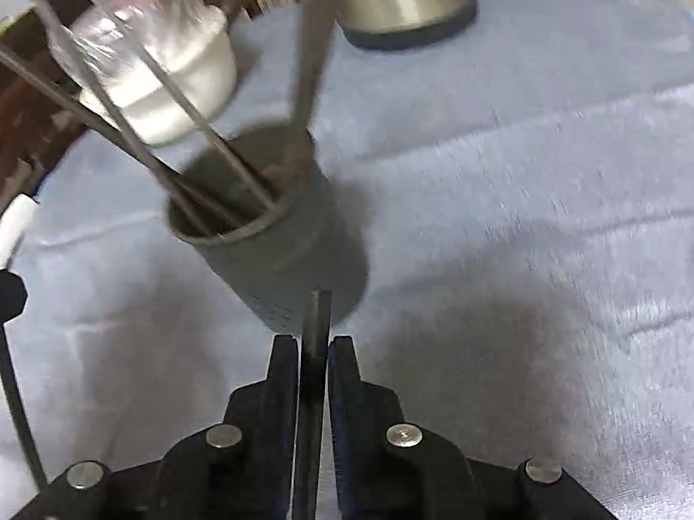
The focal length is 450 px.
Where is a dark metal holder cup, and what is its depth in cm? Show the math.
Position in the image: (298, 249)
Edges: (208, 265), (336, 204)
Span in pixels = √((336 - 208)² + (265 - 204)²) = 142 px
Real span ≈ 6.7 cm
Distance = focal length × real span / span in pixels = 450 × 6.7 / 142 = 21.2 cm
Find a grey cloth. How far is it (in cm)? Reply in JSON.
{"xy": [620, 272], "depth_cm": 20.5}
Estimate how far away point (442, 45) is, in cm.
40.0
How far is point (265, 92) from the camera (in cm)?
45.5
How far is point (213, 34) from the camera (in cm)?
41.0
